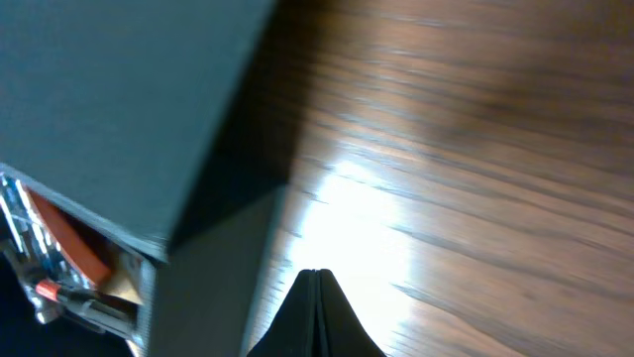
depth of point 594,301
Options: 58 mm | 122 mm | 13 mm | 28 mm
122 mm
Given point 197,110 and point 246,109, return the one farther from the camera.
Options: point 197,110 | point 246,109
point 246,109
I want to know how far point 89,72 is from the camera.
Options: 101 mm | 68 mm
101 mm
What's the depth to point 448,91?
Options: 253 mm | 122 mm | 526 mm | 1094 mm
122 mm
